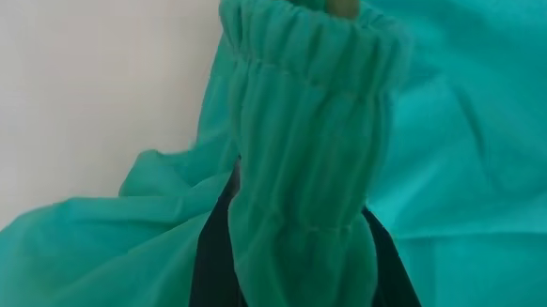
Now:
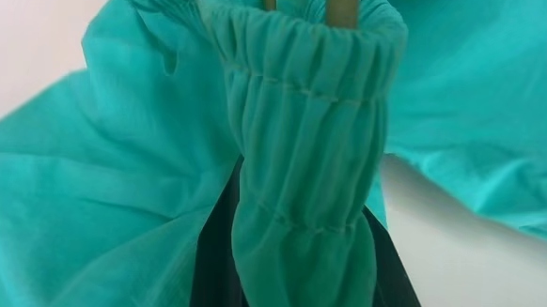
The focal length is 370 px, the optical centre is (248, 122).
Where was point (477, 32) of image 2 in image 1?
hidden
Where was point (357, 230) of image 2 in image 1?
on the gripper
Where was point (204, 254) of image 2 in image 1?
on the gripper
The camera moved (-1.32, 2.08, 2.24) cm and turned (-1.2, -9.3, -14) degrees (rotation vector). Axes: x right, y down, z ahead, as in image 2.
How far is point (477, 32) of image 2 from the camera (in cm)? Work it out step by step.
Match in image 1: hidden, so can't triangulate
Estimated depth ≈ 12.6 cm
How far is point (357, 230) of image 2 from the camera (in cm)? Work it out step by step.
Match in image 1: it moves with the camera, so can't triangulate
Estimated depth ≈ 6.0 cm
